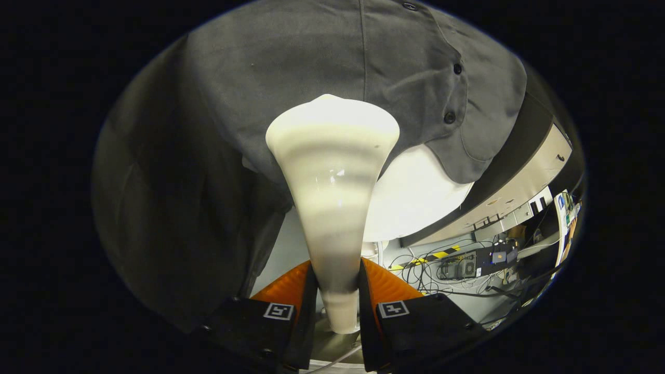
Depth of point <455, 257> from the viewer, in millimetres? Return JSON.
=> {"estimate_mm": 839}
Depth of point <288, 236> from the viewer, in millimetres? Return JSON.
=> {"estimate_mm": 1139}
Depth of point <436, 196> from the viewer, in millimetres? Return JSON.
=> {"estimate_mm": 274}
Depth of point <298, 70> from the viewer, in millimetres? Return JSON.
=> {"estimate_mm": 102}
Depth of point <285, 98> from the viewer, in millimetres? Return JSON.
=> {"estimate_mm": 124}
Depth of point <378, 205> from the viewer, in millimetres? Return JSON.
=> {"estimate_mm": 280}
